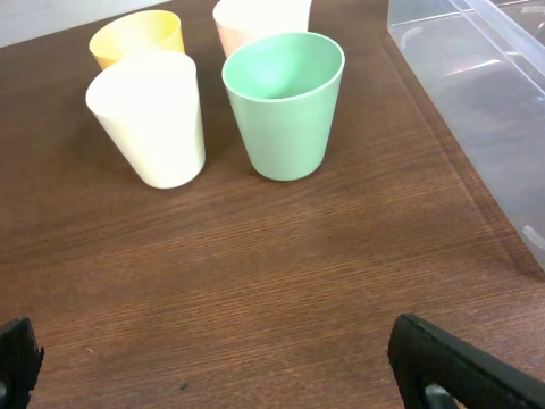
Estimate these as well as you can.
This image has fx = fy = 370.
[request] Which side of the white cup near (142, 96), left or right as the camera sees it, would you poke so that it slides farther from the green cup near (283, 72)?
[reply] right
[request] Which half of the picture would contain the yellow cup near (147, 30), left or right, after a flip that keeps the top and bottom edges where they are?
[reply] right
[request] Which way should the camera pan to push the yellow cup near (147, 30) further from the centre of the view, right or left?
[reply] right
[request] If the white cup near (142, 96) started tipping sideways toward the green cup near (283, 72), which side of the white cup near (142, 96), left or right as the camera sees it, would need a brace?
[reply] right
